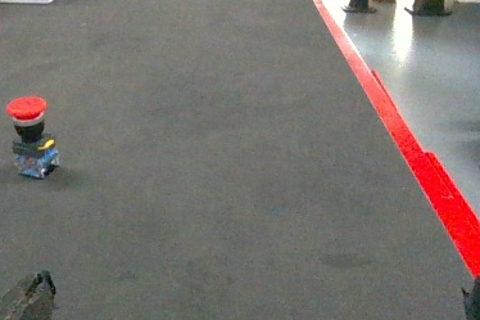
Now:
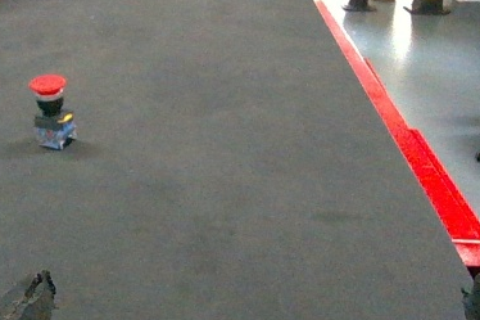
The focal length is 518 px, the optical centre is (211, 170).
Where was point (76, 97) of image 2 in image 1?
[62, 115]
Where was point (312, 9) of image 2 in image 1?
[315, 16]
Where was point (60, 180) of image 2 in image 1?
[40, 215]
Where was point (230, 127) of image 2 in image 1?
[228, 151]
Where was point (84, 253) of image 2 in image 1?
[62, 307]
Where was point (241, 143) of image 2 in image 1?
[241, 169]
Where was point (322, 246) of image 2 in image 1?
[333, 296]
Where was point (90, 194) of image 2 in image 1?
[72, 233]
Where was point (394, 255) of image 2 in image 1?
[414, 307]
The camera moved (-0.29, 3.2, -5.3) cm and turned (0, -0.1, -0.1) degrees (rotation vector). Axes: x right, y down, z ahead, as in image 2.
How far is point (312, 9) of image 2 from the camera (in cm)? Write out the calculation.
Match in image 1: (315, 16)
Lens distortion: small
Without the rotation = (315, 16) rotated by (0, 0.1, 0.1) degrees = (316, 16)
Shift in y = 16 − 9 = 7 px, too small to triangulate
Depth by eye ≈ 115.1 cm
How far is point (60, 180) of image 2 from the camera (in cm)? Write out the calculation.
Match in image 1: (40, 215)
Lens distortion: small
Without the rotation = (40, 215) rotated by (0, 0.1, 0.1) degrees = (41, 215)
Shift in y = 215 − 180 = 35 px
Pixels from centre = 215 − 170 = 45 px
Depth = (focal length × move down − pixels from centre × move ahead) / shift = (518 × 3.2 − 45 × (-5.3)) / 35 = (1657.6 − (-238.5)) / 35 = 1896.1 / 35 = 54.2 cm
